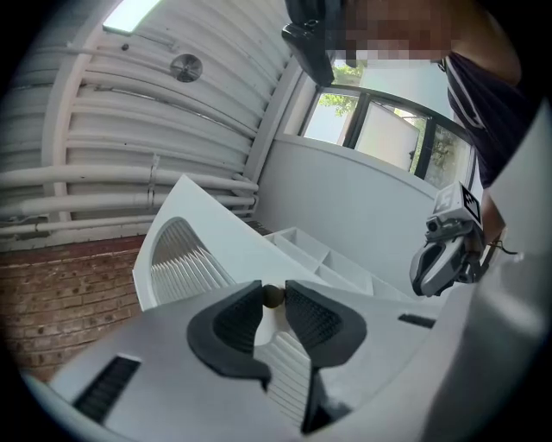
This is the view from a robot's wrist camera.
Measure the little wooden knob at [273, 296] to the spot at pixel [360, 193], straight line.
[A] 1721 mm
[B] 1204 mm
[C] 3517 mm
[D] 2460 mm
[B] 1204 mm
distance from camera to the little wooden knob at [273, 296]?
[A] 405 mm
[B] 168 mm
[C] 108 mm
[D] 261 mm
[C] 108 mm
Quick one: depth of the spot at pixel [206, 129]?
[A] 1013 mm
[B] 2028 mm
[A] 1013 mm
How far is the spot at pixel [292, 191] from the spot at pixel [218, 201]?
[A] 761 mm
[B] 1349 mm
[C] 4243 mm
[D] 2392 mm
[A] 761 mm
I wonder if the spot at pixel [360, 193] is further away from the camera than the spot at pixel [280, 297].
[A] Yes
[B] No
[A] Yes
